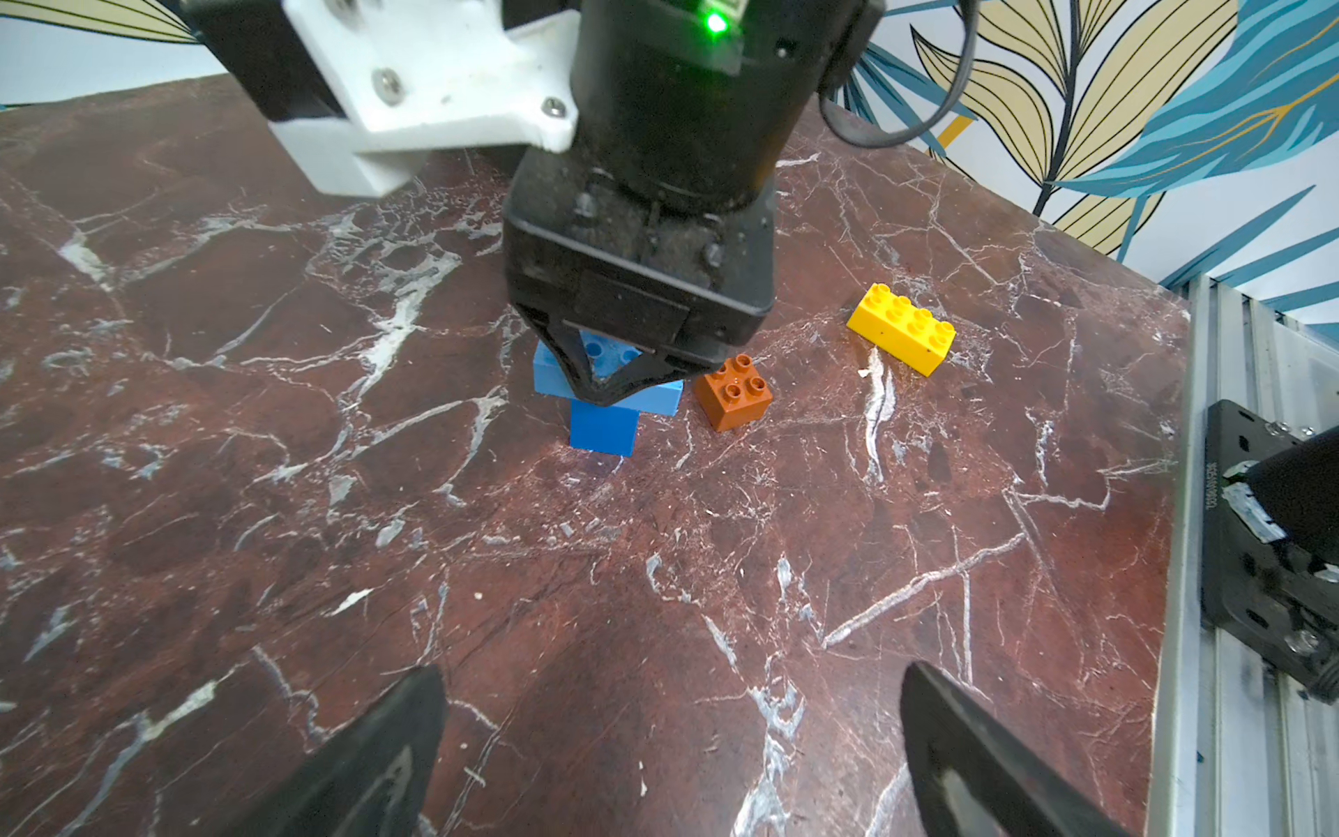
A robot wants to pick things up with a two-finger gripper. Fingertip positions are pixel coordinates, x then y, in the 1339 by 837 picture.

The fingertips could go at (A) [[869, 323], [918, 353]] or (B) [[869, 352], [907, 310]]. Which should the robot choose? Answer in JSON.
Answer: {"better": "B", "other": "too_narrow"}

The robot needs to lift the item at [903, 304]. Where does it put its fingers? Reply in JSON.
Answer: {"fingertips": [[842, 304], [948, 373]]}

